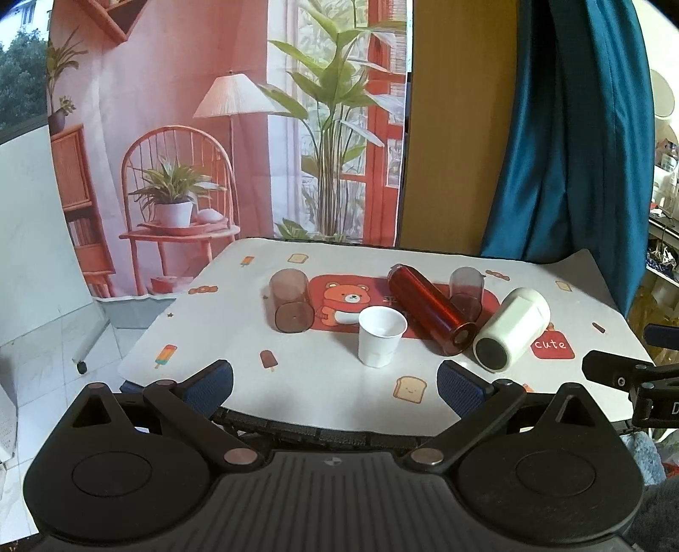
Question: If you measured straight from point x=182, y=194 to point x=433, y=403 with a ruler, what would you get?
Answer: 90.2 cm

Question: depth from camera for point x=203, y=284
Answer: 61.5 cm

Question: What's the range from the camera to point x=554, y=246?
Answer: 67.5 cm

